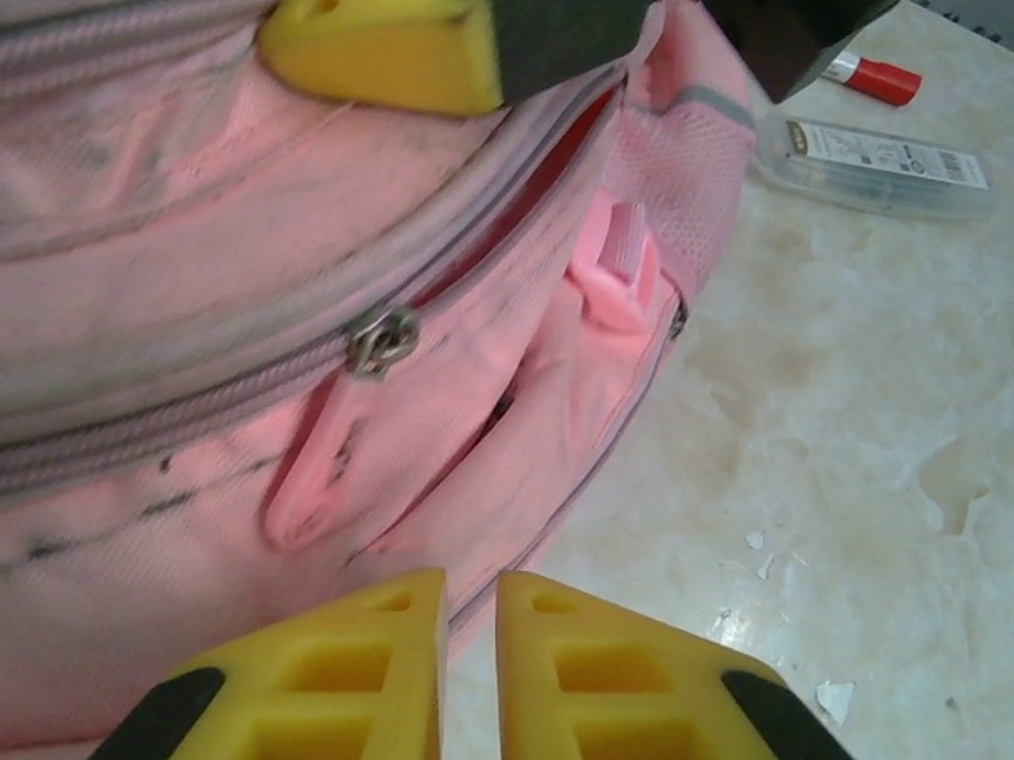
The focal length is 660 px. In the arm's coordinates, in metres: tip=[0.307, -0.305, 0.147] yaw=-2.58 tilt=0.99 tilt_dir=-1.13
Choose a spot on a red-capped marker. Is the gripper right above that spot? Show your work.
Red-capped marker: at (872, 74)
Going straight down, the gripper lands at: (394, 678)
Error right in the picture ≈ 0.252 m
Error up in the picture ≈ 0.316 m
Picture right, in the arm's axes = (cos(yaw), sin(yaw)) = (cos(-2.58), sin(-2.58)) = (-0.846, -0.533)
Picture up, in the arm's axes = (-sin(yaw), cos(yaw)) = (0.533, -0.846)
Move = error right × picture right + error up × picture up = 0.252 × (-0.846, -0.533) + 0.316 × (0.533, -0.846) = (-0.045, -0.402) m
New position = tip + move = (0.307, -0.305) + (-0.045, -0.402) = (0.262, -0.707) m
Distance to move = √((-0.045)² + (-0.402)²) = 0.405 m
Lined up (within 0.02 m)? 0.405 ≥ 0.02, so no
